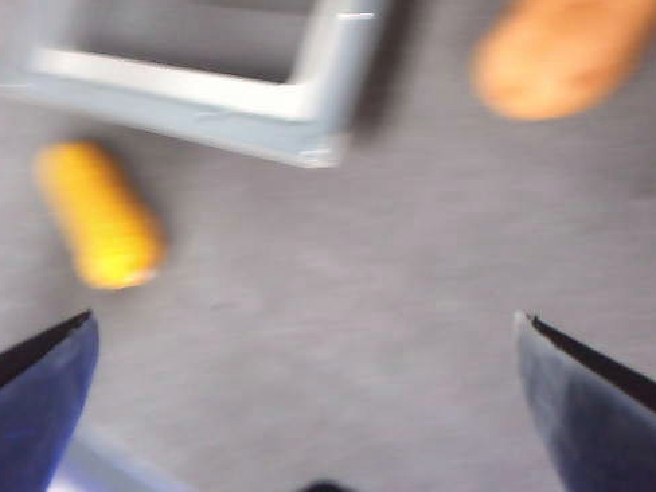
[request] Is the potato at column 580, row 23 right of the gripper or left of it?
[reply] right
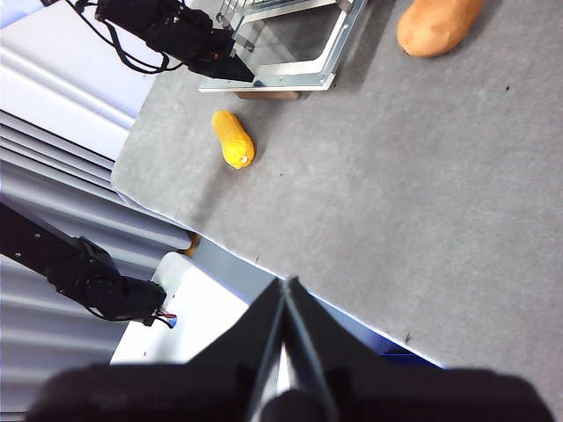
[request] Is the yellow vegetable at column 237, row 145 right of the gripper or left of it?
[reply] left
